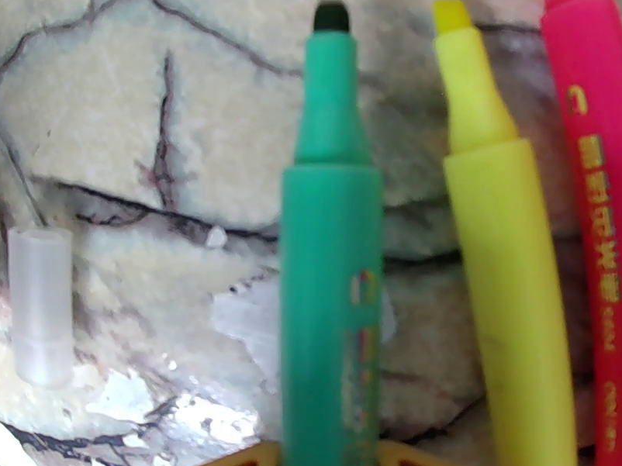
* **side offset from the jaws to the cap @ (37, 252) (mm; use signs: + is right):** -71
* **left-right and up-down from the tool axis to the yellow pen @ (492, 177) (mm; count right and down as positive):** +22, -48
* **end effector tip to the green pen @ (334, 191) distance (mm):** 52
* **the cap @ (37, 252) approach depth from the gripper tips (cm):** 2.8
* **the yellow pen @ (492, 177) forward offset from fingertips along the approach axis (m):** 0.010
